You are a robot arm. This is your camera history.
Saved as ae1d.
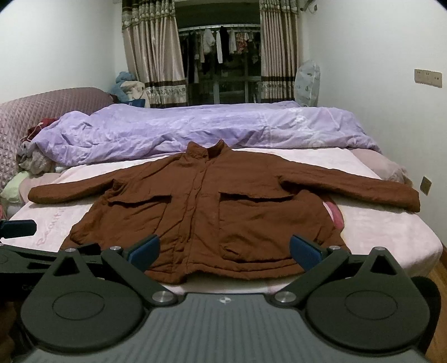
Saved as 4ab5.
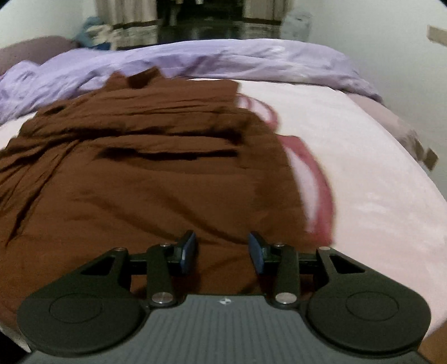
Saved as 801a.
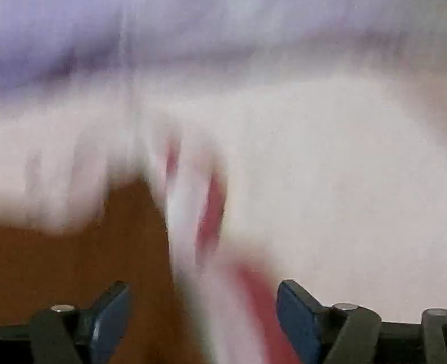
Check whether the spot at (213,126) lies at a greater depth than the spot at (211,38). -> No
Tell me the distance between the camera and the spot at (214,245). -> 0.320 m
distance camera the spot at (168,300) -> 0.242 m
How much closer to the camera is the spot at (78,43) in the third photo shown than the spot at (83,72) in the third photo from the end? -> 1.258 m
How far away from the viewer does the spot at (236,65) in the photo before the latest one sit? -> 0.538 m
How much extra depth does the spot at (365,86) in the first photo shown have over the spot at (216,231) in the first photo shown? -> 1.099 m
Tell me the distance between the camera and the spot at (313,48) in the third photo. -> 0.570 m
